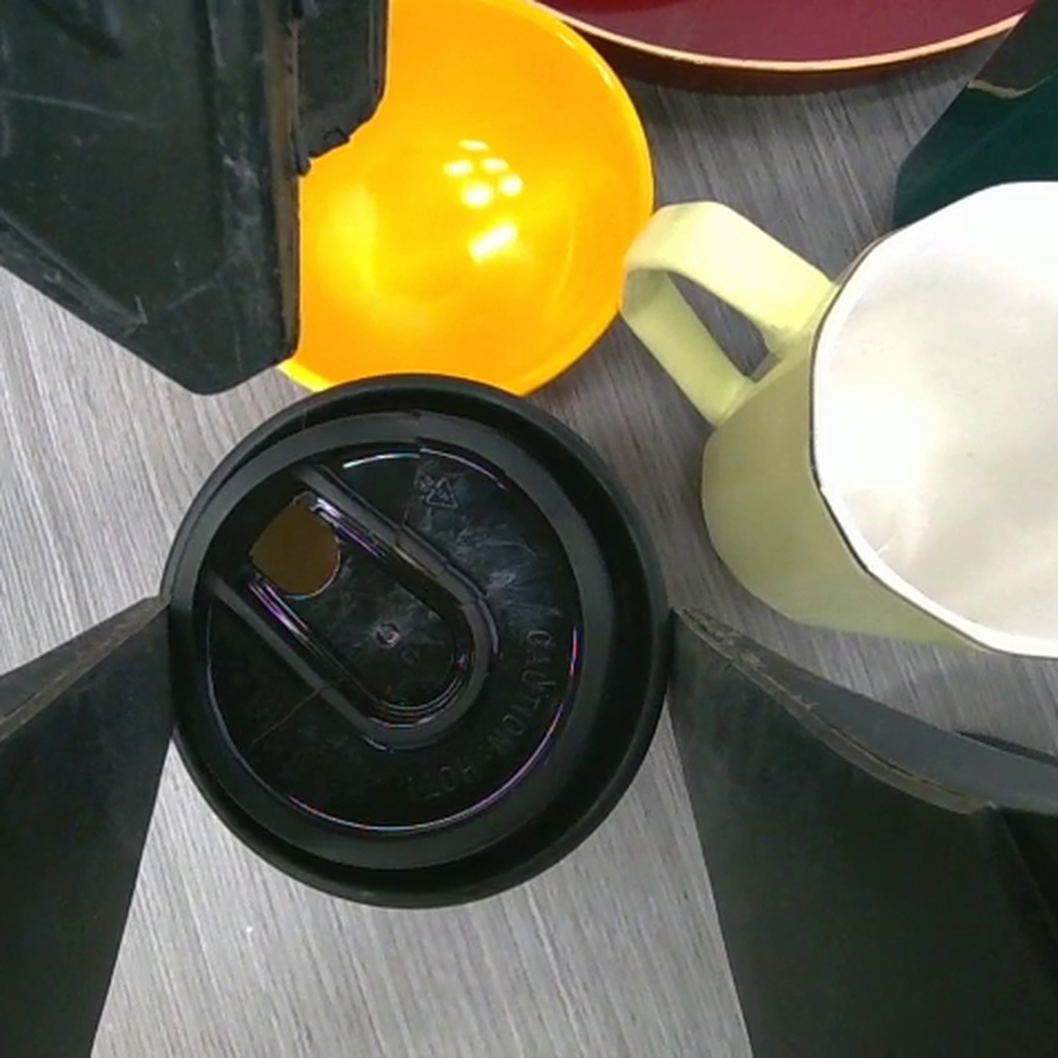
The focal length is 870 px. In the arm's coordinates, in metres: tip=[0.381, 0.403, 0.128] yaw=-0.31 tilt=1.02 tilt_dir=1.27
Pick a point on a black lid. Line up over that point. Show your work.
Black lid: at (414, 585)
Where the gripper would land: (418, 628)
Gap right in the picture ≈ 0.000 m
Gap up in the picture ≈ 0.006 m
Picture right, in the arm's axes = (cos(yaw), sin(yaw)) = (cos(-0.31), sin(-0.31)) = (0.952, -0.305)
Picture up, in the arm's axes = (-sin(yaw), cos(yaw)) = (0.305, 0.952)
Move = gap right × picture right + gap up × picture up = 0.000 × (0.952, -0.305) + 0.006 × (0.305, 0.952) = (0.002, 0.006) m
Goal = tip + move = (0.381, 0.403) + (0.002, 0.006) = (0.383, 0.409) m
Distance to move = √(0.002² + 0.006²) = 0.006 m
Lined up to begin with (within 0.02 m)? 0.006 < 0.02, so yes
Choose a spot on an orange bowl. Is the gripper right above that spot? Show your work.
Orange bowl: at (472, 223)
Where the gripper would land: (418, 628)
Gap right in the picture ≈ 0.011 m
Gap up in the picture ≈ 0.115 m
Picture right, in the arm's axes = (cos(yaw), sin(yaw)) = (cos(-0.31), sin(-0.31)) = (0.952, -0.305)
Picture up, in the arm's axes = (-sin(yaw), cos(yaw)) = (0.305, 0.952)
Move = gap right × picture right + gap up × picture up = 0.011 × (0.952, -0.305) + 0.115 × (0.305, 0.952) = (0.046, 0.106) m
Goal = tip + move = (0.381, 0.403) + (0.046, 0.106) = (0.427, 0.509) m
Distance to move = √(0.046² + 0.106²) = 0.116 m
Lined up (within 0.02 m)? 0.116 ≥ 0.02, so no
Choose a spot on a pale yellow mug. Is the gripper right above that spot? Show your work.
Pale yellow mug: at (903, 458)
Where the gripper would land: (418, 628)
Gap right in the picture ≈ 0.117 m
Gap up in the picture ≈ 0.044 m
Picture right, in the arm's axes = (cos(yaw), sin(yaw)) = (cos(-0.31), sin(-0.31)) = (0.952, -0.305)
Picture up, in the arm's axes = (-sin(yaw), cos(yaw)) = (0.305, 0.952)
Move = gap right × picture right + gap up × picture up = 0.117 × (0.952, -0.305) + 0.044 × (0.305, 0.952) = (0.125, 0.006) m
Goal = tip + move = (0.381, 0.403) + (0.125, 0.006) = (0.506, 0.409) m
Distance to move = √(0.125² + 0.006²) = 0.125 m
Lined up (within 0.02 m)? 0.125 ≥ 0.02, so no
